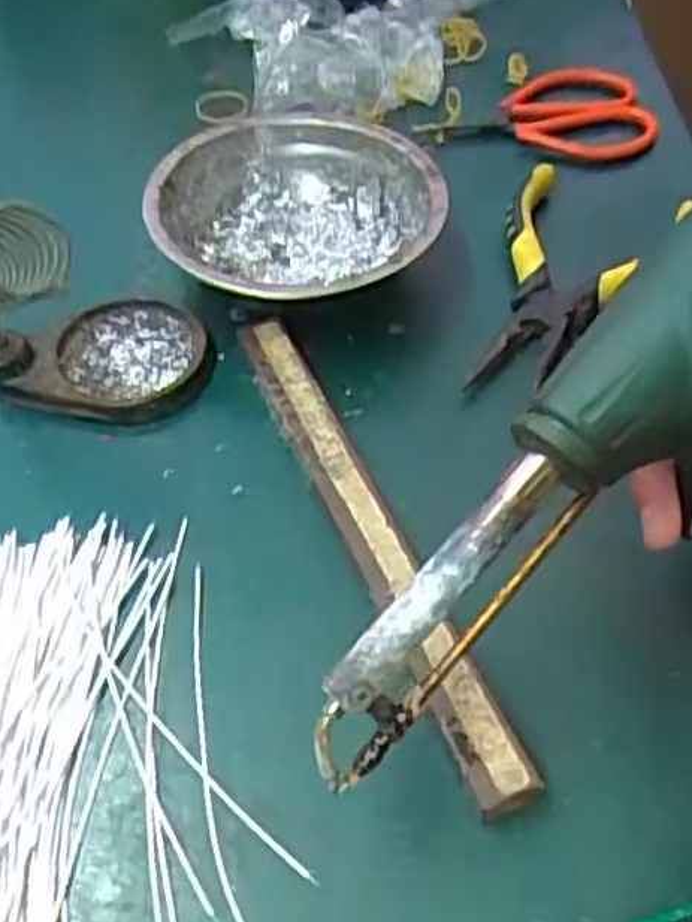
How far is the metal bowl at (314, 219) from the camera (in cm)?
42.2
